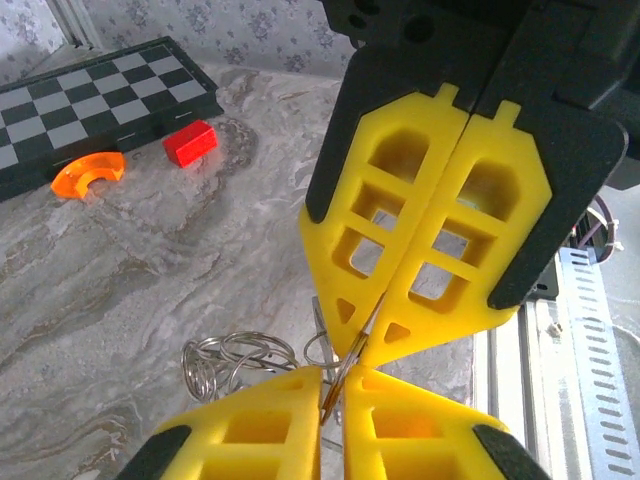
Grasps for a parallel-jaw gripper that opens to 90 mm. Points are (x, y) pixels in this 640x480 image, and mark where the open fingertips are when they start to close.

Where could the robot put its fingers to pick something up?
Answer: [[163, 151], [194, 164]]

